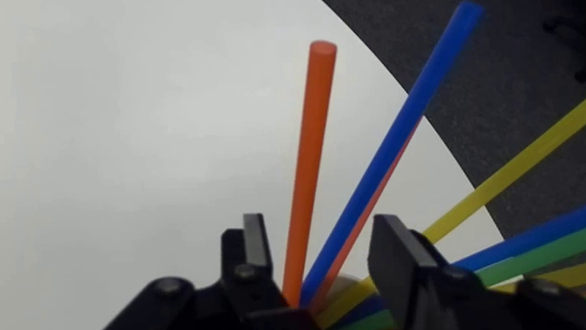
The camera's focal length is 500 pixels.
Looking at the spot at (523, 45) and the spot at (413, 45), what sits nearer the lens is the spot at (413, 45).
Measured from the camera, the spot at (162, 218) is 345 millimeters away.
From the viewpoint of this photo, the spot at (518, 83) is 2437 millimeters away.
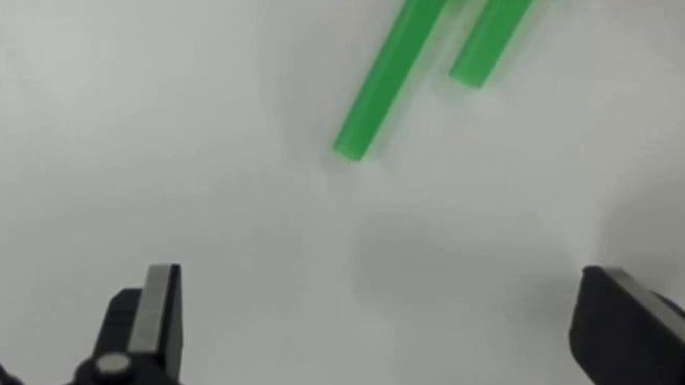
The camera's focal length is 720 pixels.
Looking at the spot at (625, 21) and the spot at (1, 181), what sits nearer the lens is the spot at (625, 21).
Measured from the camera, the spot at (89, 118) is 193 millimeters away.
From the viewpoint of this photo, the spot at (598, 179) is 165 millimeters away.
